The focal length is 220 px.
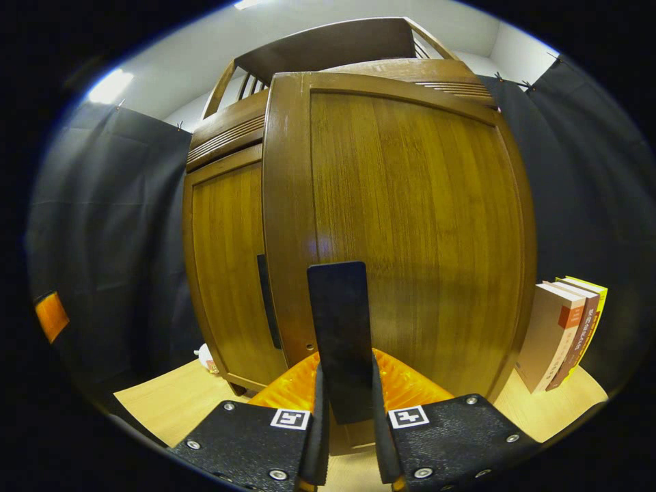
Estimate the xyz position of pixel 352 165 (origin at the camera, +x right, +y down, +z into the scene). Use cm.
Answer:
(2.1, -8.5, 18.7)

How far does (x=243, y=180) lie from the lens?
0.328 meters

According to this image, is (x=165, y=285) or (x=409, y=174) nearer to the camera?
(x=409, y=174)

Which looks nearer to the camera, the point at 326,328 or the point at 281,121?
the point at 326,328

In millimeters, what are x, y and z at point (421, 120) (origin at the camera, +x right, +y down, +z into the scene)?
(100, -161, 190)

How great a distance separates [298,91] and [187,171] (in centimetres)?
34.3

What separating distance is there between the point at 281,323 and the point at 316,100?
25.0cm

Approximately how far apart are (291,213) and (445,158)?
17.4cm

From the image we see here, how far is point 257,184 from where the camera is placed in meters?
0.320

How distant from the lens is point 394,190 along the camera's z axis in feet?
0.627

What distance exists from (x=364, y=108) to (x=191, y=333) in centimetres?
131.4

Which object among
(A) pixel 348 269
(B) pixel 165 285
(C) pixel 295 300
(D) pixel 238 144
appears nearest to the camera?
(A) pixel 348 269

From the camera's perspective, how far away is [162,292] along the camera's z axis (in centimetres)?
87.9

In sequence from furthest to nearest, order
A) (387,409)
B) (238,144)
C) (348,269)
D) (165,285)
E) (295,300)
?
1. (165,285)
2. (238,144)
3. (295,300)
4. (348,269)
5. (387,409)

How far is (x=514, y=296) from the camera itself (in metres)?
0.206

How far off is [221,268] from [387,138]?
337 mm

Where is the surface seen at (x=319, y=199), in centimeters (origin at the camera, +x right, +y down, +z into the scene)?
(-0.8, -4.6, 18.5)

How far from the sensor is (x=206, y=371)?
1.776ft

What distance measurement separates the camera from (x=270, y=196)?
0.178 metres

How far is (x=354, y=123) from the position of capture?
0.186 meters

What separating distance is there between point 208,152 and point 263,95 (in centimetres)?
17.2

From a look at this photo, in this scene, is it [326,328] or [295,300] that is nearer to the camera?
[326,328]

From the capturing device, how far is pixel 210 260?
0.358 meters
